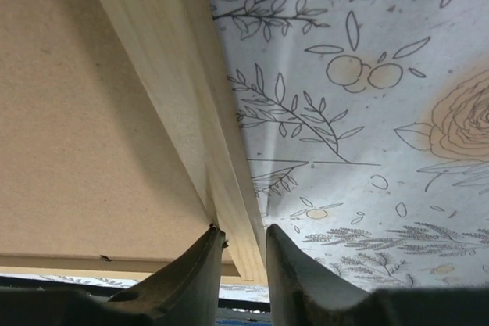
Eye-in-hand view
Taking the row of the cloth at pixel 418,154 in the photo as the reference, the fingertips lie below it.
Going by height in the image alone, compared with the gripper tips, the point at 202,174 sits higher.
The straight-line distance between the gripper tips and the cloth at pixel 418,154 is 3.0 inches.
